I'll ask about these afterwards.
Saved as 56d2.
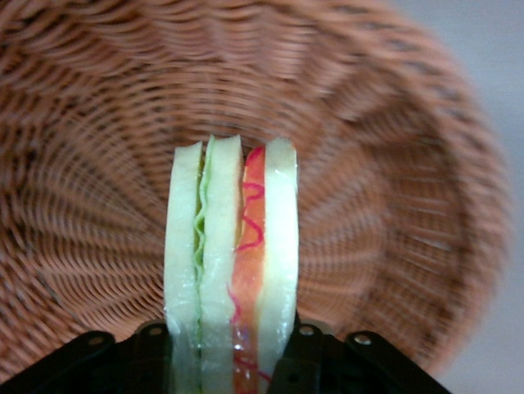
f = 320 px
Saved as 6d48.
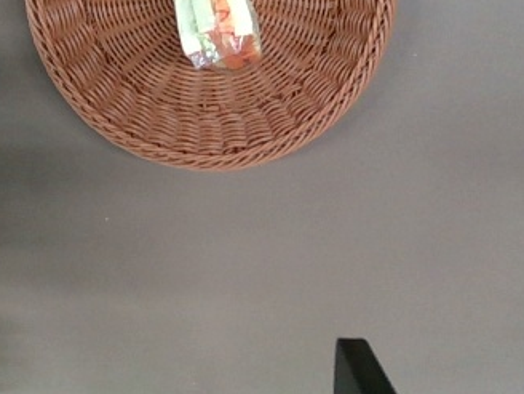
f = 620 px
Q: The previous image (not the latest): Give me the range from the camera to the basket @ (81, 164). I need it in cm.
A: 16.4
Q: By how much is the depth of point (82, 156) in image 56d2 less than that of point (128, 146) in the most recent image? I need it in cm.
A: 35.9
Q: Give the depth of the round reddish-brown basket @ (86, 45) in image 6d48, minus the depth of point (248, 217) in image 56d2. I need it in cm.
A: 40.3
